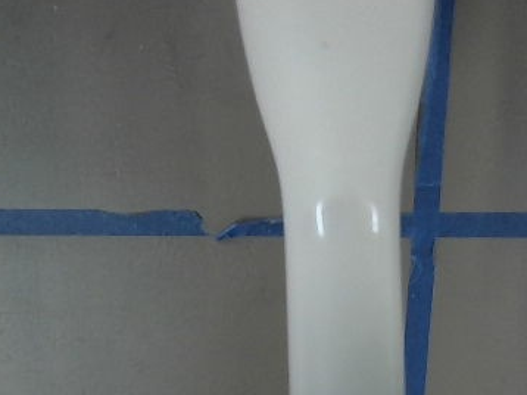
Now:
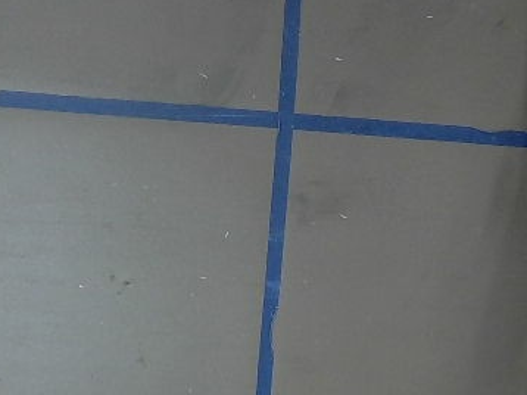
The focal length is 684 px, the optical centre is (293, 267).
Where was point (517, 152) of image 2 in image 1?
[175, 244]
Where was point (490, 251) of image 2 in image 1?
[164, 392]
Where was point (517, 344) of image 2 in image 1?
out of view
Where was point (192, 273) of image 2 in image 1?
out of view
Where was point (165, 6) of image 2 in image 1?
out of view
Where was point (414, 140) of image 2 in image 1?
[4, 237]
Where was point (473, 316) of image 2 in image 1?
out of view
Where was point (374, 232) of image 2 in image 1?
out of view
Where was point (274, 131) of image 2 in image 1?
out of view
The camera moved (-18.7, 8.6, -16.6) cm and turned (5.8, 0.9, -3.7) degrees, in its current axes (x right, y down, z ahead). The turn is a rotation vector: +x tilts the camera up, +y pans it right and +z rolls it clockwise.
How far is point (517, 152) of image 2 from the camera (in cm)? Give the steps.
Same point in image 1: (175, 244)
Lens distortion: small
Without the rotation = (175, 244) rotated by (-5.8, -0.9, 3.7) degrees = (163, 305)
Disparity in x = 163 - 517 = -354 px
Pixels from centre = 163 - 293 = -130 px
Depth = (focal length * move right - pixels from centre * move ahead) / disparity = (684 * (-18.7) - (-130) * (-16.6)) / (-354) = (-12790.8 - 2158) / (-354) = -14948.8 / (-354) = 42.2 cm
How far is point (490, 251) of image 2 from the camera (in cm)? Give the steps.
Same point in image 1: (164, 392)
Lens distortion: small
Without the rotation = (164, 392) rotated by (-5.8, -0.9, 3.7) degrees = (139, 456)
Disparity in x = 139 - 490 = -351 px
Pixels from centre = 139 - 293 = -154 px
Depth = (focal length * move right - pixels from centre * move ahead) / disparity = (684 * (-18.7) - (-154) * (-16.6)) / (-351) = (-12790.8 - 2556.4) / (-351) = -15347.2 / (-351) = 43.7 cm
